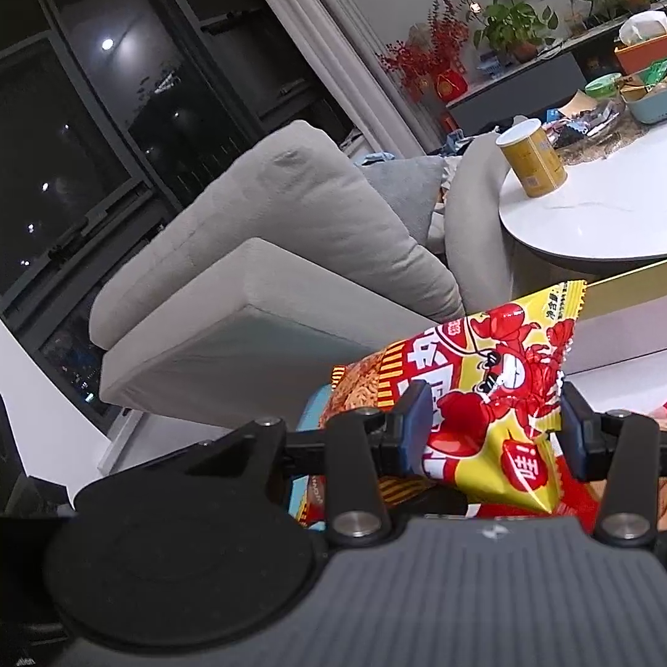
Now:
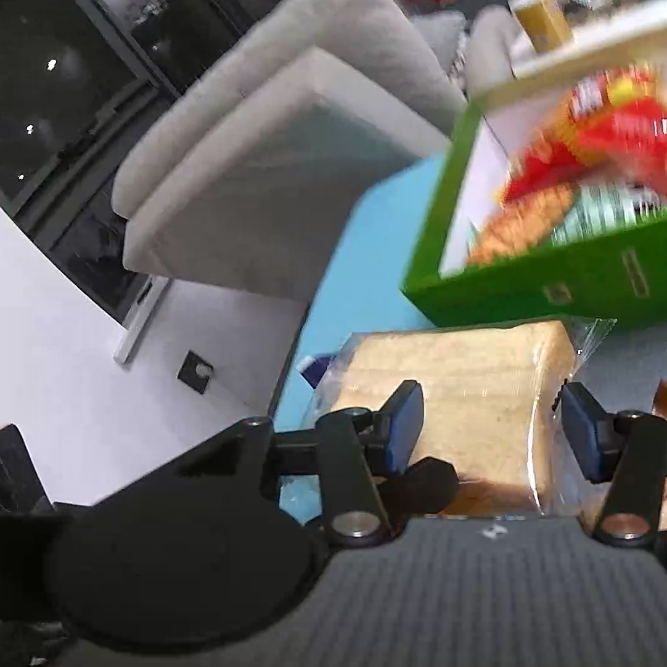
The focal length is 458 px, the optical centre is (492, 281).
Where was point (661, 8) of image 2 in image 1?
[662, 145]
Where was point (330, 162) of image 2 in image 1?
[280, 357]
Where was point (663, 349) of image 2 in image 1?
out of view
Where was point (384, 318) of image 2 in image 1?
hidden
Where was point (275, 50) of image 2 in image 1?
[223, 224]
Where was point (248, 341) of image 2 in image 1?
hidden
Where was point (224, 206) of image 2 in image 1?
[184, 377]
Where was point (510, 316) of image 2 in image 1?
hidden
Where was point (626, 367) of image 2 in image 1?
out of view
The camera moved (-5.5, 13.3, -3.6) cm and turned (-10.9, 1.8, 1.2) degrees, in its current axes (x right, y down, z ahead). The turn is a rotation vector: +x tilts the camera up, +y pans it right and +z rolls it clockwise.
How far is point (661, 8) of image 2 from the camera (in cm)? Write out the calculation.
Match in image 1: (662, 145)
Lens distortion: too large to triangulate
Depth by eye ≈ 68.7 cm
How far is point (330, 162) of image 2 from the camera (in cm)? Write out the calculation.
Match in image 1: (280, 357)
Lens distortion: too large to triangulate
Depth by eye ≈ 47.5 cm
